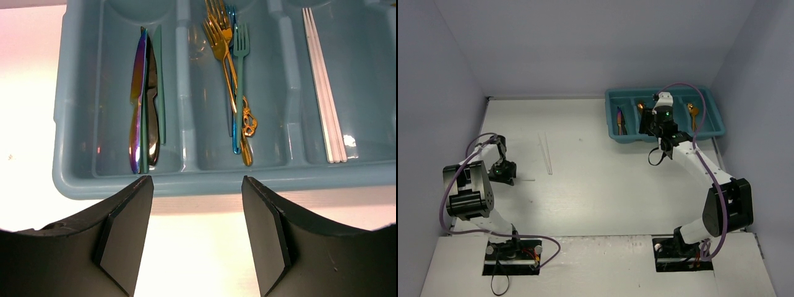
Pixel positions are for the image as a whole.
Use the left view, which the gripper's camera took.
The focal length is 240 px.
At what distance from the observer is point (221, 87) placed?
336 mm

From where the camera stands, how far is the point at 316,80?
0.33 metres

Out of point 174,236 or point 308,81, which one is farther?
point 308,81

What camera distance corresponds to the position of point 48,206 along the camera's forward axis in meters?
0.33

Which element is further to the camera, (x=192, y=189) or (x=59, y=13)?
(x=59, y=13)

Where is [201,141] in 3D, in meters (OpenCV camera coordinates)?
(0.007, -0.007, 0.298)

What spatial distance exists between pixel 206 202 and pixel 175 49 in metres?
0.19

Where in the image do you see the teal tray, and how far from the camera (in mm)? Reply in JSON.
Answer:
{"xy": [75, 124], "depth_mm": 258}

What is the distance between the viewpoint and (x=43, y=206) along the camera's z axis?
0.33 metres

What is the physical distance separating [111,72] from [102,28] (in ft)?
0.19

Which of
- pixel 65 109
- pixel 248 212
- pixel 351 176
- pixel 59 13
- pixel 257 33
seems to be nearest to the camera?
pixel 248 212

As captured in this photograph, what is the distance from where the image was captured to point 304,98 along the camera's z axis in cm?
32.4

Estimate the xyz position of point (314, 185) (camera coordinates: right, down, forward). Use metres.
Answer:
(0.109, 0.035, 0.223)

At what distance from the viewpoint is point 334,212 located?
29.9cm

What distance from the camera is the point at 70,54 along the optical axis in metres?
0.27

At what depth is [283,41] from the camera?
27.1 centimetres

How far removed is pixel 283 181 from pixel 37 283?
0.677 feet

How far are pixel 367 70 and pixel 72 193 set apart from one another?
0.37m
